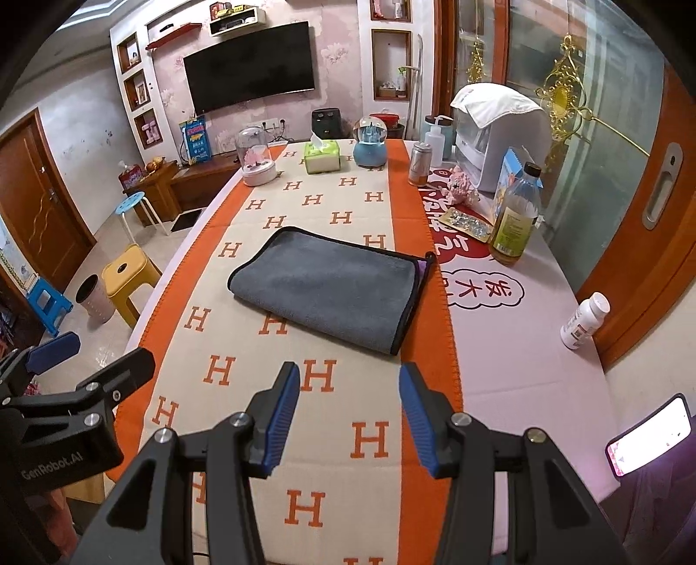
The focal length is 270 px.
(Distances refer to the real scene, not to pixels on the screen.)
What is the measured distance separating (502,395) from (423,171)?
54.6 centimetres

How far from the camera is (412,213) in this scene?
55.7 centimetres

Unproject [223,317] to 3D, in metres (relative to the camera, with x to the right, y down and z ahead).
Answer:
(-0.208, 0.031, 0.405)

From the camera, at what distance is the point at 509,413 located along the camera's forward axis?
11.22 inches

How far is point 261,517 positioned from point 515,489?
303 mm

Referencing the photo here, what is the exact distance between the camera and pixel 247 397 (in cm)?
32.2

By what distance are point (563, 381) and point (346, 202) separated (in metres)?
0.575

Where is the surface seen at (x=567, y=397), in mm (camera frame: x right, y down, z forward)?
(333, 150, 282)

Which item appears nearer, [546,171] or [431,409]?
[431,409]

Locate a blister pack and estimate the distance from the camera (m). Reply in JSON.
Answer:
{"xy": [467, 223], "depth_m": 0.521}

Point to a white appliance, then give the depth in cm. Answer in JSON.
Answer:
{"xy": [500, 134], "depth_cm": 46.9}

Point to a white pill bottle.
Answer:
[583,321]

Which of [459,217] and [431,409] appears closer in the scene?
[431,409]

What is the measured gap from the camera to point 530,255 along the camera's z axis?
1.543 ft

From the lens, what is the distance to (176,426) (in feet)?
0.948

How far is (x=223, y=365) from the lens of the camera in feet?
1.154

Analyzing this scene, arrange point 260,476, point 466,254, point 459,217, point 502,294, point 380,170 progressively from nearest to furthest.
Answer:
point 260,476 < point 502,294 < point 466,254 < point 459,217 < point 380,170

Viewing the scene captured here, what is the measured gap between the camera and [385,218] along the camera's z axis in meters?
0.548

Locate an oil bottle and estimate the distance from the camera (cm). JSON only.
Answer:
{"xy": [515, 217], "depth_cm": 37.6}

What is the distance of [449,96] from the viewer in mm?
1135

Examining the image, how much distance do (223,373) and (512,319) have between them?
45.6cm
